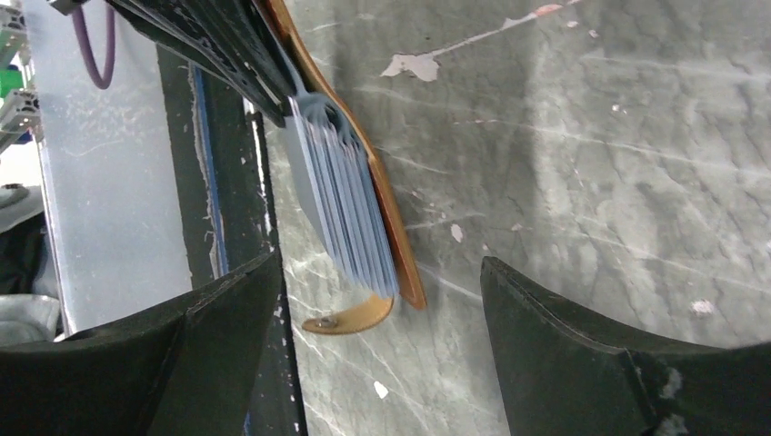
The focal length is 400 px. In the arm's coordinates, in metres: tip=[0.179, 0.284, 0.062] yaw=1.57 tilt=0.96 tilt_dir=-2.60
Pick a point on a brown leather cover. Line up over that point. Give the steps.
Brown leather cover: at (362, 317)
Spot straight below the gripper: (377, 265)
Offset right in the image ≈ -0.034 m
Offset up in the image ≈ -0.035 m
Image right, in the arm's axes = (cos(yaw), sin(yaw)) = (cos(1.57), sin(1.57)) = (0.001, 1.000)
Image up, in the arm's axes = (-sin(yaw), cos(yaw)) = (-1.000, 0.001)
Move = offset right × image right + offset up × image up = -0.034 × (0.001, 1.000) + (-0.035) × (-1.000, 0.001) = (0.035, -0.034) m
New position = tip + move = (0.179, 0.284) + (0.035, -0.034) = (0.214, 0.250) m
Distance to move = √(0.035² + (-0.034)²) = 0.049 m
Lined up to begin with (within 0.02 m)? 0.049 ≥ 0.02, so no
